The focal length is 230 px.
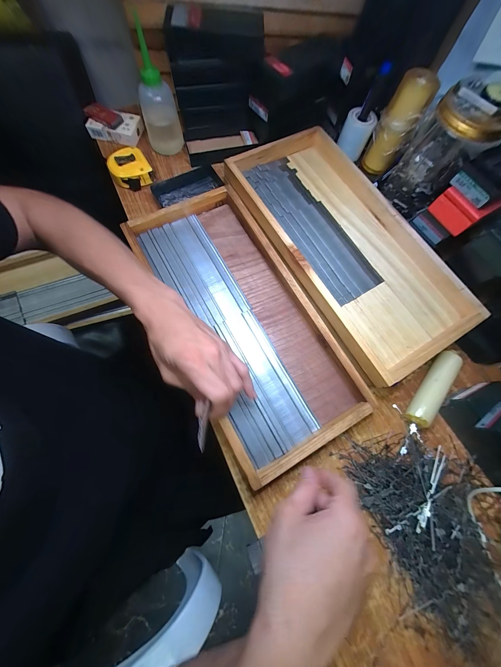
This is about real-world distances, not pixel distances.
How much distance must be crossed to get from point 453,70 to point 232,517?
4.464 feet

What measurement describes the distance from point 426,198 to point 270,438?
0.460m

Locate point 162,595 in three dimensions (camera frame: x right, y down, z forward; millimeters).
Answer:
(-311, 930, 826)

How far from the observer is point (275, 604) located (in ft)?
0.515

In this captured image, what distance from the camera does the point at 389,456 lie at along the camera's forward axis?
1.062 feet

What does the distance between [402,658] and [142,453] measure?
1.356 ft

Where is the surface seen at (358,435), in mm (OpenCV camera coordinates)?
(155, 147, 335)

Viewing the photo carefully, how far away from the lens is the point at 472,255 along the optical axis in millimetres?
327

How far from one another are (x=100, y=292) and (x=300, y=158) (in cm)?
63.3

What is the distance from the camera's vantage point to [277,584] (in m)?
0.163

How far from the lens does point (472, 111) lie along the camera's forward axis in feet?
0.977

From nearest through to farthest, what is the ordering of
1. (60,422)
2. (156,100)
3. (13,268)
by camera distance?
(60,422) → (156,100) → (13,268)

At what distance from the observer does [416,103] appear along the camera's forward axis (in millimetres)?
350

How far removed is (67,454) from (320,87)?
0.696m

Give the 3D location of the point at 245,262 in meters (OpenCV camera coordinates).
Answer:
(-0.009, -0.124, 0.404)

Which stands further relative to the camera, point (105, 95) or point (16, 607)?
point (105, 95)

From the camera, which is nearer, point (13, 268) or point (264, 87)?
point (264, 87)

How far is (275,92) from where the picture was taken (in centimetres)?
39.3

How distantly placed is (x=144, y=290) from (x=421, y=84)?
0.487 meters

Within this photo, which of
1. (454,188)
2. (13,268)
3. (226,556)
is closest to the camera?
(454,188)

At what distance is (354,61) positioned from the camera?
39.5 cm

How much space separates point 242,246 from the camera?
0.411 m

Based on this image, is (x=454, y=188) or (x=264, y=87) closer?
(x=454, y=188)
